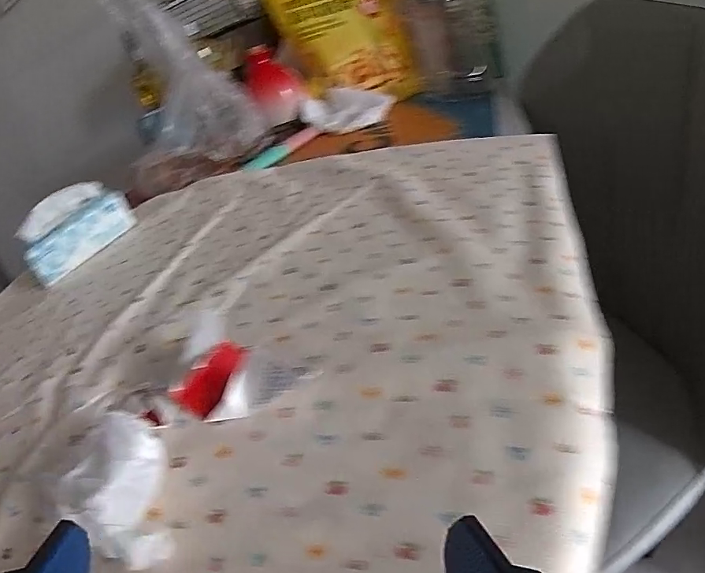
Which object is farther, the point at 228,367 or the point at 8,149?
the point at 8,149

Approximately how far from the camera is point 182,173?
630 mm

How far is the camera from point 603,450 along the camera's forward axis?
189mm

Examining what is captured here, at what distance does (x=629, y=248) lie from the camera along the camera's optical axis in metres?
0.602

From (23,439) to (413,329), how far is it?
0.915 feet

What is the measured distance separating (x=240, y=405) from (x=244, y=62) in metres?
0.654

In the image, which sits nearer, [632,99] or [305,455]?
[305,455]

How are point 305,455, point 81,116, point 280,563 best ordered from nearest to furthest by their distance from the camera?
point 280,563
point 305,455
point 81,116

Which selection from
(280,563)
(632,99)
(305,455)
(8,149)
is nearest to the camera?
(280,563)

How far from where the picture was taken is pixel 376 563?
0.533ft

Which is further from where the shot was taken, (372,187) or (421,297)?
(372,187)

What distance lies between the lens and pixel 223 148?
25.47 inches

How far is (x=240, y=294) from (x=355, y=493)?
201mm

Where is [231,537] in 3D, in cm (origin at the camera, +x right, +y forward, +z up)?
(-5.0, 18.4, -10.8)

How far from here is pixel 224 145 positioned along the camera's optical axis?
65.0 centimetres

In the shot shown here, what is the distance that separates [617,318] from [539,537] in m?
0.597

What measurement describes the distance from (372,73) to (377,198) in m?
0.386

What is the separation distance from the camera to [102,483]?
180 mm

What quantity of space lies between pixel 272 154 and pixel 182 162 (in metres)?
0.132

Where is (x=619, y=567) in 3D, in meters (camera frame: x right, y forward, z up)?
(0.297, 0.390, -0.266)

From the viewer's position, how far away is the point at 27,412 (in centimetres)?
29.9

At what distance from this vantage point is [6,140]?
4.001 feet

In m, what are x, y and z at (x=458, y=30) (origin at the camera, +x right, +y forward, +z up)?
(0.174, 0.656, 0.395)
